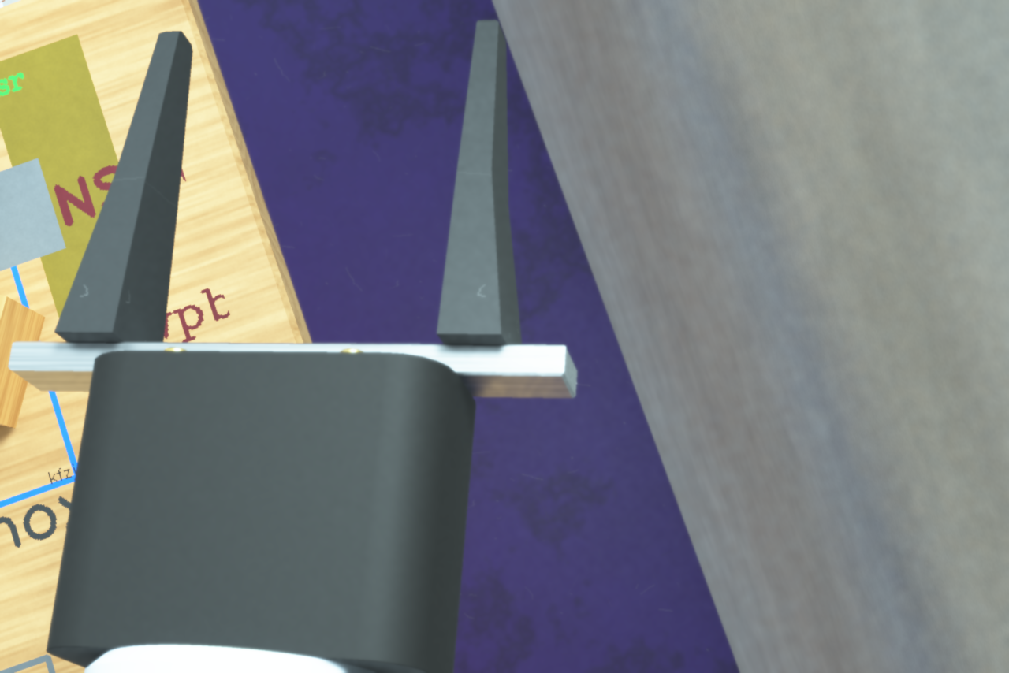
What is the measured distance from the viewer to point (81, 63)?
549 millimetres

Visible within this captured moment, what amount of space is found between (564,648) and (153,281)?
3.109ft

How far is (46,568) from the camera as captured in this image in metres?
0.523

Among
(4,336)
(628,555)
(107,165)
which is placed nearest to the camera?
(4,336)

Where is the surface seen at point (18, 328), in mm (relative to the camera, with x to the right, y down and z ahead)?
(-148, -3, 515)

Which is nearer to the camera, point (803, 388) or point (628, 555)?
point (803, 388)

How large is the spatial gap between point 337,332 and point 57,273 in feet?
2.482

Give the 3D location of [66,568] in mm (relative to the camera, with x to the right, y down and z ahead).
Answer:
(-78, 41, 300)

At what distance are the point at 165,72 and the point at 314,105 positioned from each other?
3.245 feet

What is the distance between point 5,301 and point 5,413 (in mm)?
40

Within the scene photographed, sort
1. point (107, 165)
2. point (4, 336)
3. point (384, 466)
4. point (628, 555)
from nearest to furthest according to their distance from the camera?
point (384, 466) < point (4, 336) < point (107, 165) < point (628, 555)

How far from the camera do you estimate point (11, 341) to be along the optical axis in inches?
20.15

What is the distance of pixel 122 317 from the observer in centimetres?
32.5

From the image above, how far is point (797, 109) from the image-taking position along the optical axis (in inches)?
16.58

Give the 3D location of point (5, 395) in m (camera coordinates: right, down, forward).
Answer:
(-0.152, 0.018, 0.516)

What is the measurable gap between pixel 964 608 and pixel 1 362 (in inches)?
11.24

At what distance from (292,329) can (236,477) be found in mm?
236

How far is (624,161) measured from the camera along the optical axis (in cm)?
82.7

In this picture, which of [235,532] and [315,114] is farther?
[315,114]

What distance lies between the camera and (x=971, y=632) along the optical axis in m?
0.434

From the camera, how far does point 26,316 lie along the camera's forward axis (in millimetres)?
520

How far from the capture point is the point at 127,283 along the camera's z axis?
327 millimetres

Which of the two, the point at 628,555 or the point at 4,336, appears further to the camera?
the point at 628,555
